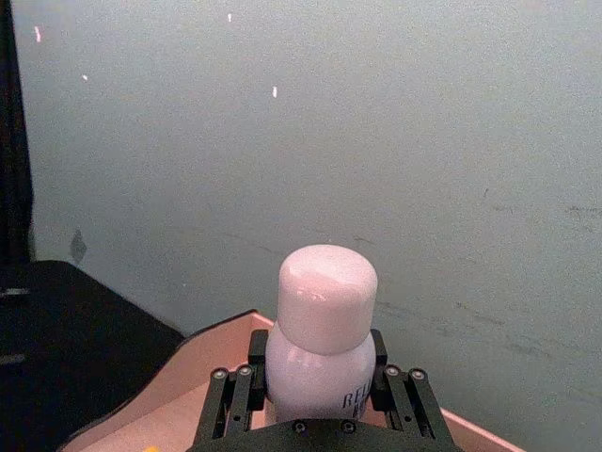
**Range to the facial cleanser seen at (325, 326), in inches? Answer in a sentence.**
From the viewpoint of this photo, the facial cleanser seen at (325, 326) is 5 in away.

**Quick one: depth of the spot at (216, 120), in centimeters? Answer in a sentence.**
The spot at (216, 120) lies at roughly 48 cm from the camera.

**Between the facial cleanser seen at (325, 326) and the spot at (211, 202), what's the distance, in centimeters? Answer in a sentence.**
Taking depth into account, the facial cleanser seen at (325, 326) and the spot at (211, 202) are 41 cm apart.

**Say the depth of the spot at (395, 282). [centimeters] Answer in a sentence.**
From the lens, the spot at (395, 282) is about 37 cm away.

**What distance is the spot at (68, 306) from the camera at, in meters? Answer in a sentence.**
The spot at (68, 306) lies at roughly 0.61 m from the camera.

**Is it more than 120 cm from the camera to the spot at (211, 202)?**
nope

